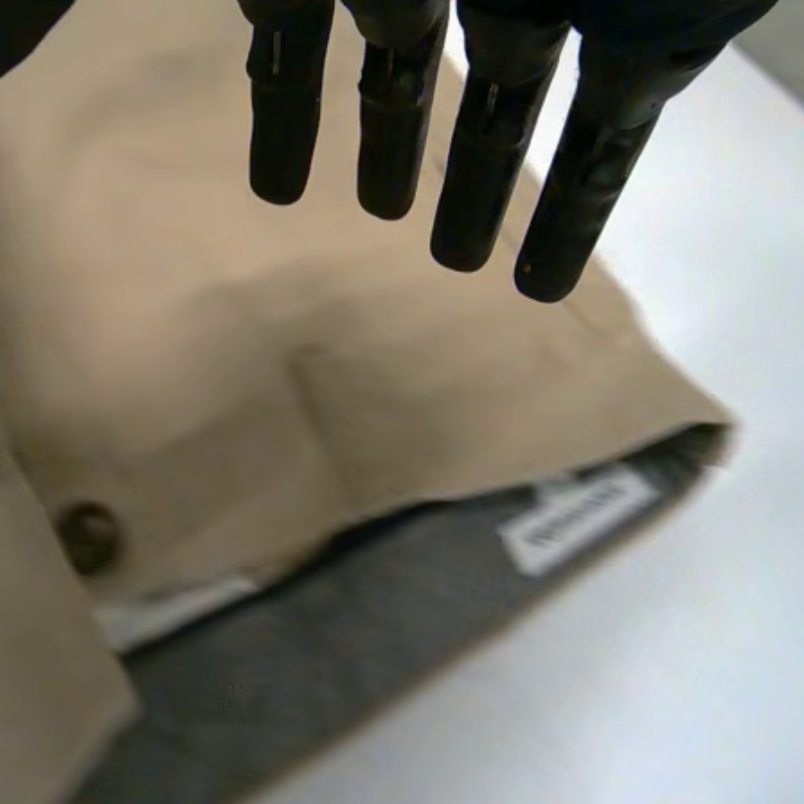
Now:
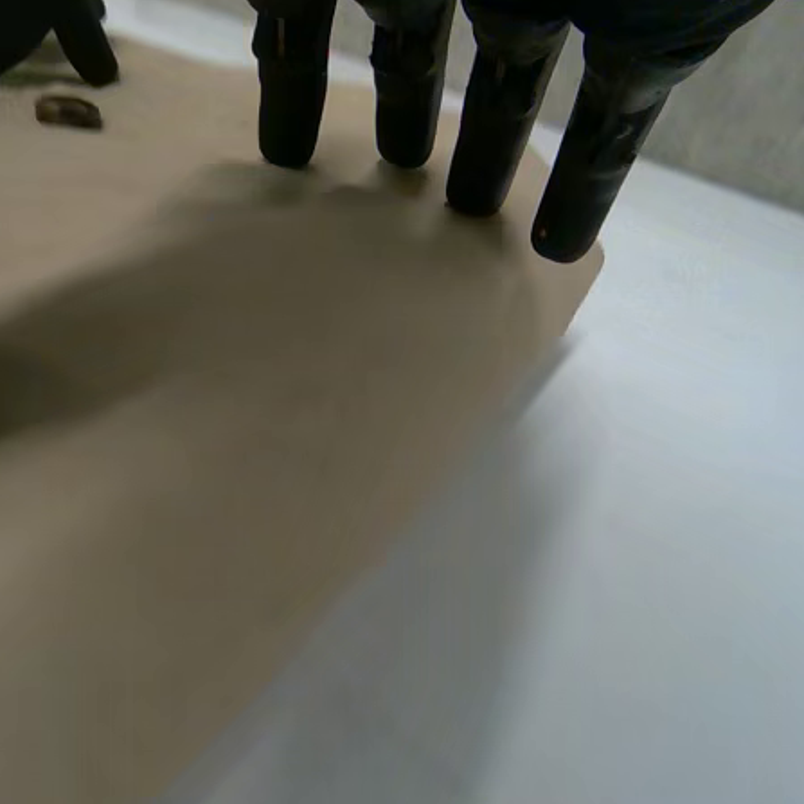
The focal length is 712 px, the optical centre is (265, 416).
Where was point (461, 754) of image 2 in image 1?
[262, 312]
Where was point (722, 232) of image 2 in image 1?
[690, 100]
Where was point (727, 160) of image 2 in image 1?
[761, 32]
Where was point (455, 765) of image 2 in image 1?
[257, 315]
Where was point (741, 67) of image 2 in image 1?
out of view
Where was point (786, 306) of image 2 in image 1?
[677, 172]
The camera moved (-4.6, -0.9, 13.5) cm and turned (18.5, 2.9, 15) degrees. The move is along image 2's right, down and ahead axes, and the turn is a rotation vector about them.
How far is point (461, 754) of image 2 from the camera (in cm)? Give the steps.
Match in image 1: (262, 312)
Lens distortion: small
Without the rotation = (262, 312) rotated by (-18.5, -2.9, -15) degrees = (229, 551)
Parallax in x = 229 - 461 = -232 px
Pixels from centre = 229 - 265 = -36 px
Depth = (focal length · move right - pixels from centre · move ahead) / parallax = (712 · (-4.6) - (-36) · 13.5) / (-232) = (-3275.2 - (-486)) / (-232) = -2789.2 / (-232) = 12.0 cm
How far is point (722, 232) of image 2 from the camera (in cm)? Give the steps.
Match in image 1: (690, 100)
Lens distortion: small
Without the rotation = (690, 100) rotated by (-18.5, -2.9, -15) degrees = (548, 270)
Parallax in x = 548 - 722 = -174 px
Pixels from centre = 548 - 265 = 283 px
Depth = (focal length · move right - pixels from centre · move ahead) / parallax = (712 · (-4.6) - 283 · 13.5) / (-174) = (-3275.2 - 3820.5) / (-174) = -7095.7 / (-174) = 40.8 cm
